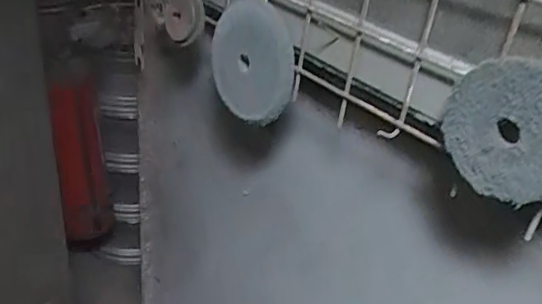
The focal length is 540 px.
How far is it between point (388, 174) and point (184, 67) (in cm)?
27.9

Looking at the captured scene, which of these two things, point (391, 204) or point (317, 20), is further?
point (391, 204)

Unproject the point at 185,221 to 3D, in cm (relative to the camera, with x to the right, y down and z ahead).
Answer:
(-12.8, 10.4, 81.3)

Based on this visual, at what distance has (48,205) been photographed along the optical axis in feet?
4.643

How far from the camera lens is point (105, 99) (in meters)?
1.347

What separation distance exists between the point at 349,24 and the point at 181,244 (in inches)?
20.39

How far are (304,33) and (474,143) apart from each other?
0.168m

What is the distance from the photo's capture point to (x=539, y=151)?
1.016 ft

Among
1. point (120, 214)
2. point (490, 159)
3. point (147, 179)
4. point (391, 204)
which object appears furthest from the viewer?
point (120, 214)

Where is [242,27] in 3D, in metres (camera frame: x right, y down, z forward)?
(-0.026, -0.112, 0.487)

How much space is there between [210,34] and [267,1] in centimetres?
9.3

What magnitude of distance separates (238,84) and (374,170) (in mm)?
149

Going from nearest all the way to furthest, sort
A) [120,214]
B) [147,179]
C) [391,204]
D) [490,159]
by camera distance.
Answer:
[490,159] < [391,204] < [147,179] < [120,214]

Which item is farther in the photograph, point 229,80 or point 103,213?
point 103,213

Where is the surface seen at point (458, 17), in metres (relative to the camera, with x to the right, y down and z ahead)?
(0.123, -0.088, 0.358)

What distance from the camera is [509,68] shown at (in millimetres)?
311

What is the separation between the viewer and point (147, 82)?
0.769 metres

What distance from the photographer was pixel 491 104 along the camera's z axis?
0.323 meters

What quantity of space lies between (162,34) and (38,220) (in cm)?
99.6

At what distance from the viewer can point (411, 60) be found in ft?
1.233

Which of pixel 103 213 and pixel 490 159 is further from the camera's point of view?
pixel 103 213

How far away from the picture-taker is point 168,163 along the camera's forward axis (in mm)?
769

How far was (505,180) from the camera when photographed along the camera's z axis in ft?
1.080
